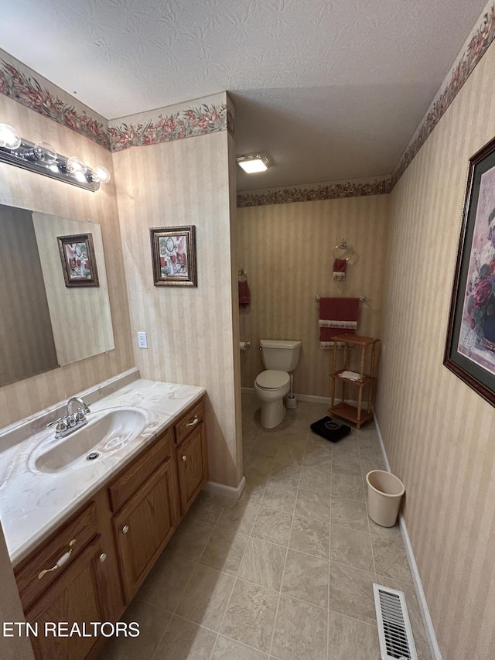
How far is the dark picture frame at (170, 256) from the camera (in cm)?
166.0
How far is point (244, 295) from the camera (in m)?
3.184
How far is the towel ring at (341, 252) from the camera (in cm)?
279.7
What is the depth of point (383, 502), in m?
1.674
